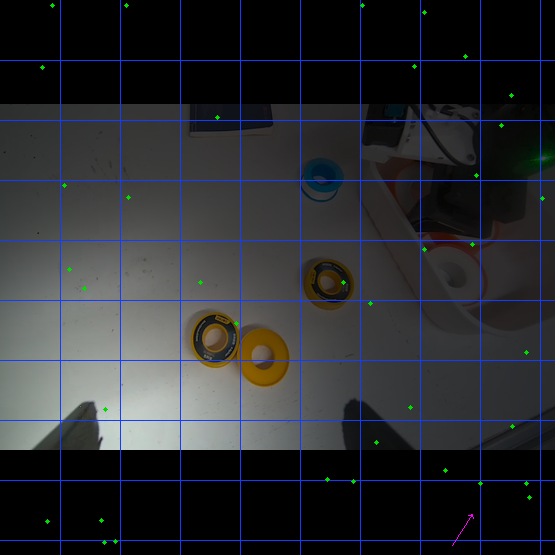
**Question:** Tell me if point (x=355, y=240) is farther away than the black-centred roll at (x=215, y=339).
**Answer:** yes

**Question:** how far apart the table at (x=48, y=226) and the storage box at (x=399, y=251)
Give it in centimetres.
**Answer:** about 45.4 cm

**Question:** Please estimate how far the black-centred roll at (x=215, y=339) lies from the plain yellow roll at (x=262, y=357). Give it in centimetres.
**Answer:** about 5.7 cm

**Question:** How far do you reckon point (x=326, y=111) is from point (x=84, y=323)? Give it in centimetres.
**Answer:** about 46.0 cm

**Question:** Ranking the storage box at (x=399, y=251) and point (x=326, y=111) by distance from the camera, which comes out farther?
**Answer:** point (x=326, y=111)

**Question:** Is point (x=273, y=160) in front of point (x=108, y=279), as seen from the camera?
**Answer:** no

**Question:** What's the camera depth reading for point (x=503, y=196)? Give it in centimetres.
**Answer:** about 28.8 cm

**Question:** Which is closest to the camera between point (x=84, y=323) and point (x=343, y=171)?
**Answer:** point (x=84, y=323)

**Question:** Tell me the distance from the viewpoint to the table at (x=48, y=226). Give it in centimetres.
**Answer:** about 33.4 cm

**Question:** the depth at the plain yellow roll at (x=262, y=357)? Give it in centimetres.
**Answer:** about 32.9 cm

